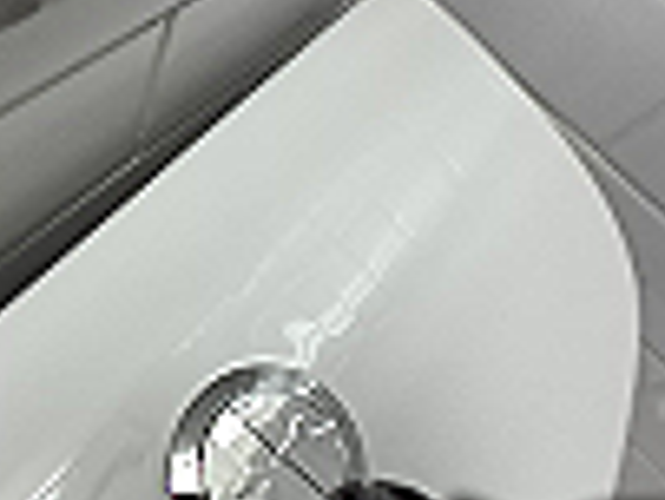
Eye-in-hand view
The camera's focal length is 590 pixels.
<question>Need depth of pixel 69,180 from the camera. (in inches) Answer in JSON.</question>
<answer>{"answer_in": 9.0}</answer>
<question>What's the range from the camera to pixel 556,108 in inches? Answer in JSON.</question>
<answer>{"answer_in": 14.1}</answer>
<question>For this image, determine the depth of pixel 648,490. (in inches) Answer in JSON.</question>
<answer>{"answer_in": 19.5}</answer>
<question>Camera distance of pixel 36,148 in inches? Answer in JSON.</question>
<answer>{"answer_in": 7.4}</answer>
<question>What's the depth to pixel 648,141 in inches? Answer in JSON.</question>
<answer>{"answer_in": 13.3}</answer>
<question>what's the real distance pixel 602,167 to pixel 556,108
(in inches) Answer in JSON.</question>
<answer>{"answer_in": 1.7}</answer>
<question>How far away does pixel 602,167 sit from the point where this was shot in inches? Answer in JSON.</question>
<answer>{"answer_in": 14.2}</answer>
